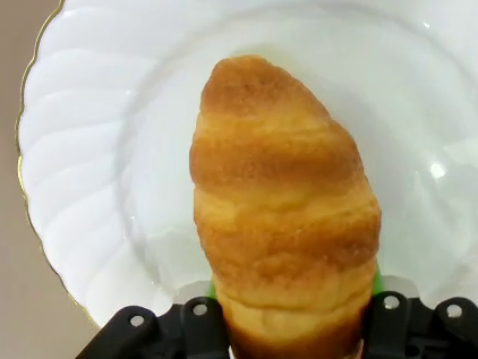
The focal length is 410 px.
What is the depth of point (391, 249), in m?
0.15
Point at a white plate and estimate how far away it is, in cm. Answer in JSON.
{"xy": [437, 49], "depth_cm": 11.7}
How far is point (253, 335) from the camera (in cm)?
9.8
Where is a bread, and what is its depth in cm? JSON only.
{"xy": [289, 213], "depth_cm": 10.0}
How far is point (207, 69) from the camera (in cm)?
12.5
